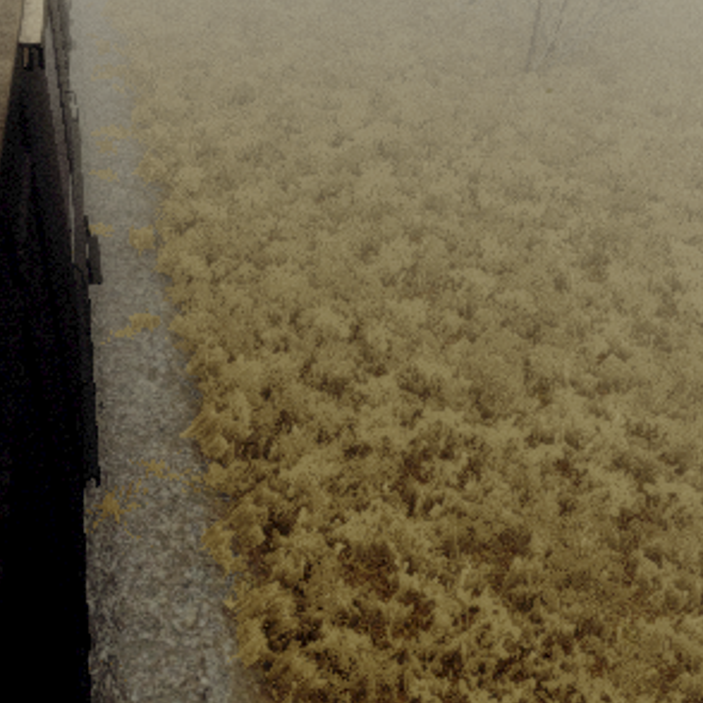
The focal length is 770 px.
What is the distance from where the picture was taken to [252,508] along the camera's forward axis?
775 centimetres

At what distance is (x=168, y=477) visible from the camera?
7947 mm

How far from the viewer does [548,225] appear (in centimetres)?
1325

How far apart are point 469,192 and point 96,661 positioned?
401 inches

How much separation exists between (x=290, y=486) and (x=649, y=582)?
3.50 meters

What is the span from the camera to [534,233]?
12.9 m

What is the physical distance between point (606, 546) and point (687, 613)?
87 cm

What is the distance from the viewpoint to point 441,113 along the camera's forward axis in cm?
1622

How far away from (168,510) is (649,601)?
185 inches

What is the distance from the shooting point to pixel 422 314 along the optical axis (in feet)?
34.5

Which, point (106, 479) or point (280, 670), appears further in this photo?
point (106, 479)

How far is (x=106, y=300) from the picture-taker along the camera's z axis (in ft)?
33.2

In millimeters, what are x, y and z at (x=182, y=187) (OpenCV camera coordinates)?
(-3036, -2946, 13199)

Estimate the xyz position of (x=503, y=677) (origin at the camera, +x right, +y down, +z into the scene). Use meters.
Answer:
(1.21, 2.74, 7.15)

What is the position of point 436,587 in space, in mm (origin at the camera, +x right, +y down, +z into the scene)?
(709, 2142, 7564)

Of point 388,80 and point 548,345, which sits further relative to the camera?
point 388,80

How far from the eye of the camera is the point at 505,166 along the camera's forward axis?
1441cm

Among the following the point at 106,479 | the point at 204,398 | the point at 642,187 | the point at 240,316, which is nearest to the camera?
the point at 106,479

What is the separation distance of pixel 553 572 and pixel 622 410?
2.88m

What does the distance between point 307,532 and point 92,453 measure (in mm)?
2682

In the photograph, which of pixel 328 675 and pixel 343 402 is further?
pixel 343 402

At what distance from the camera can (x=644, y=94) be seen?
1826 centimetres

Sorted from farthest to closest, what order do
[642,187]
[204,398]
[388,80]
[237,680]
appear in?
[388,80] > [642,187] > [204,398] > [237,680]
